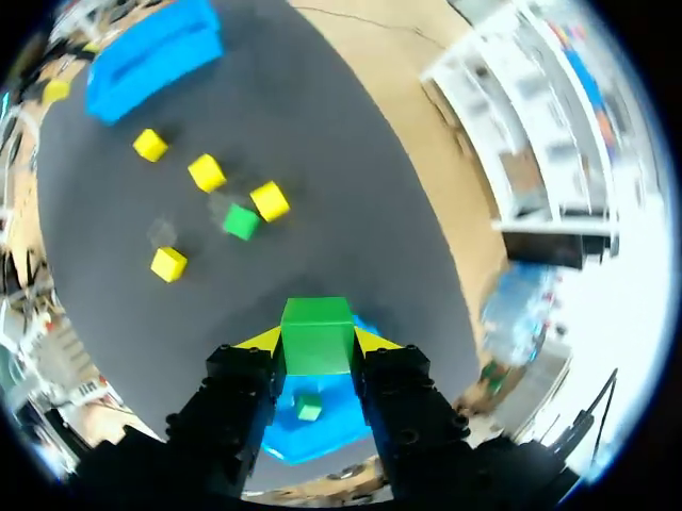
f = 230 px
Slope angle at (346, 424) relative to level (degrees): 88
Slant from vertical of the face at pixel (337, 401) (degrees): 88
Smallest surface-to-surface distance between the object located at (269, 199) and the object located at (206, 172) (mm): 39
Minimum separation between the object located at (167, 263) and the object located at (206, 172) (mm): 82
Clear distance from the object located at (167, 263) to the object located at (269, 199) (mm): 112
